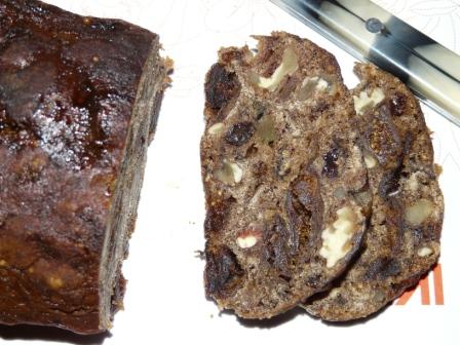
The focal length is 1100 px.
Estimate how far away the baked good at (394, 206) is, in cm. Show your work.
Edges: (396, 77), (341, 321)
Actual span ~ 10.6 cm
Span in pixels = sqrt((396 - 341)**2 + (321 - 77)**2) = 250 px
Distance from the camera = focal length * actual span / span in pixels = 1100 * 10.6 / 250 = 46.6 cm
